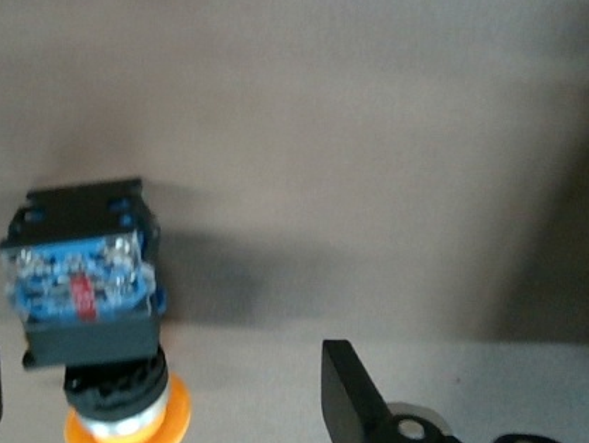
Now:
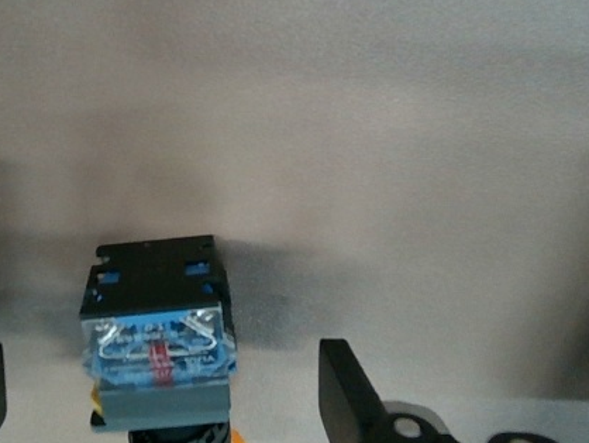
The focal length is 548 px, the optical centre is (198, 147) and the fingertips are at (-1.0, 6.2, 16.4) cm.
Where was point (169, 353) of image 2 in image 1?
[90, 285]
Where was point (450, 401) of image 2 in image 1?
[393, 349]
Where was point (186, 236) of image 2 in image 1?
[115, 181]
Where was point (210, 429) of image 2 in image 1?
[142, 367]
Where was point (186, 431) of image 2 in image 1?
[116, 367]
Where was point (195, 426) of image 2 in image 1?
[124, 362]
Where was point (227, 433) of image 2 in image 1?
[162, 374]
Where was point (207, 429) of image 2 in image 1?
[139, 367]
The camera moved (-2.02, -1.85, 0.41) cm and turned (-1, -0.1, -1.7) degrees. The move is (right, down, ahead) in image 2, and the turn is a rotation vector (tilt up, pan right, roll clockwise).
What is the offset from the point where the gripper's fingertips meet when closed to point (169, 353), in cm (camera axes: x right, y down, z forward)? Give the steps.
Same point in image 1: (90, 285)
Lens distortion: small
With the camera's turn undone = (90, 285) rotated by (1, 0.1, 1.7) degrees = (88, 272)
Parallax in x = 88 - 169 = -81 px
Pixels from centre = 88 - 198 = -110 px
Depth = (focal length * move right - pixels from centre * move ahead) / parallax = (548 * (-2.02) - (-110) * 0.41) / (-81) = (-1106.96 - (-45.1)) / (-81) = -1061.86 / (-81) = 13.1 cm
Right of the camera = (x - centre x) * depth / focal length = (169 - 198) * 13.1 / 548 = -0.7 cm
Down from the camera = (y - centre y) * depth / focal length = (353 - 147) * 13.1 / 548 = 4.9 cm
From the fingertips = (right, down, depth) - fingertips = (-0.7, 4.9, 13.1) - (-1.0, 6.2, 16.4) = (0.3, -1.3, -3.3) cm
Between the fingers? maybe
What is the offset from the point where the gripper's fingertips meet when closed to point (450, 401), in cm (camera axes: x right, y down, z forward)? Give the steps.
Same point in image 1: (393, 349)
Lens distortion: small
With the camera's turn undone = (393, 349) rotated by (1, 0.1, 1.7) degrees = (387, 344)
Parallax in x = 387 - 450 = -63 px
Pixels from centre = 387 - 198 = 189 px
Depth = (focal length * move right - pixels from centre * move ahead) / parallax = (548 * (-2.02) - 189 * 0.41) / (-63) = (-1106.96 - 77.49) / (-63) = -1184.45 / (-63) = 18.8 cm
Right of the camera: about 8.8 cm
Down from the camera: about 8.9 cm
From the fingertips = (right, down, depth) - fingertips = (8.8, 8.9, 18.8) - (-1.0, 6.2, 16.4) = (9.8, 2.7, 2.4) cm
Between the fingers? no
